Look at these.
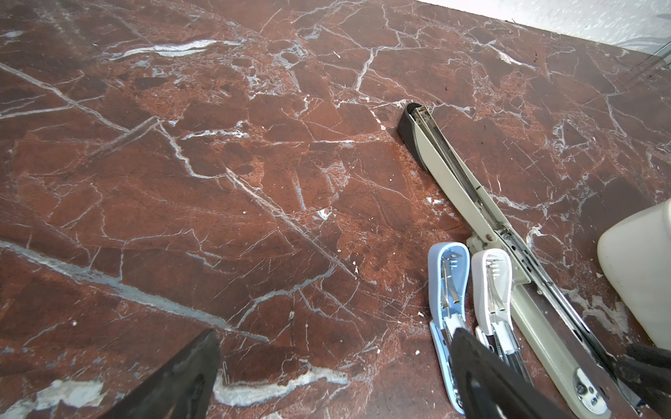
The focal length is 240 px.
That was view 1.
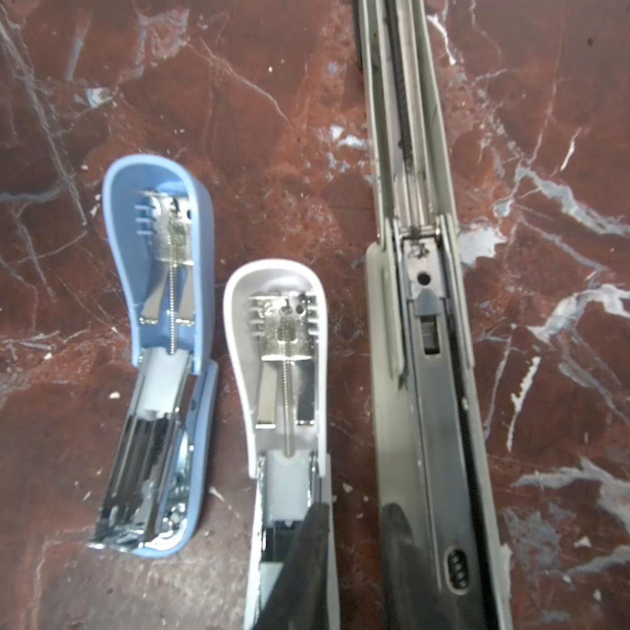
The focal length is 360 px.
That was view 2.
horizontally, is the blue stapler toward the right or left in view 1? right
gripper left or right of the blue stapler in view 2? right
